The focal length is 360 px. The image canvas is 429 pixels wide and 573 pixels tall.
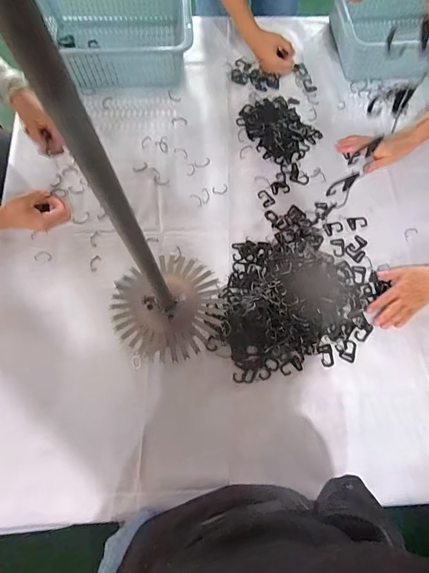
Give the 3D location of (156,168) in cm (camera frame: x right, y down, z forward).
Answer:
(-13.4, -27.3, 84.5)

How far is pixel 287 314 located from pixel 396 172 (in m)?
0.438

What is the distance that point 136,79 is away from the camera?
0.908m

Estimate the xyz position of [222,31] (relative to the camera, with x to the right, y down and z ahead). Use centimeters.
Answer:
(2.3, -68.6, 98.5)

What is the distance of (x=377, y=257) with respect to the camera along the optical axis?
76.7cm

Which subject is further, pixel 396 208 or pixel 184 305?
pixel 396 208

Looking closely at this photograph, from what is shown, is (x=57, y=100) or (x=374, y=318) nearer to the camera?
(x=57, y=100)

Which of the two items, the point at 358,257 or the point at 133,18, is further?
the point at 133,18

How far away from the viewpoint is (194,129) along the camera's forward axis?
2.898ft

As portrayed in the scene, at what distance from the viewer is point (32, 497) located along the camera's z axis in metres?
0.625

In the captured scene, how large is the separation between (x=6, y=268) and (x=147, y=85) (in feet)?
1.853

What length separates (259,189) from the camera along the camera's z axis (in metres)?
0.826

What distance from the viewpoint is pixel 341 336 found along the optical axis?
709 mm

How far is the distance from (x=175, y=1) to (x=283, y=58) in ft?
1.133

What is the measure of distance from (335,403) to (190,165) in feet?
1.983

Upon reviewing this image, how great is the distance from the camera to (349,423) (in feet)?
2.150

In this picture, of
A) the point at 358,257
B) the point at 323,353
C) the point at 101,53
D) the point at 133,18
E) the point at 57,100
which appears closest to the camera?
the point at 57,100

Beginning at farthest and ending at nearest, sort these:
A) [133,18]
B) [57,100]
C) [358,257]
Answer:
[133,18] → [358,257] → [57,100]

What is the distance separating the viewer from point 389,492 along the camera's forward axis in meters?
0.596

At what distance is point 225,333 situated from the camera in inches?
27.45

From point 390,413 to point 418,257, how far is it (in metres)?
0.333

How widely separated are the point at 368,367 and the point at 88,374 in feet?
1.794

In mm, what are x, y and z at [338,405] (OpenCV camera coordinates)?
(233, 223, 667)
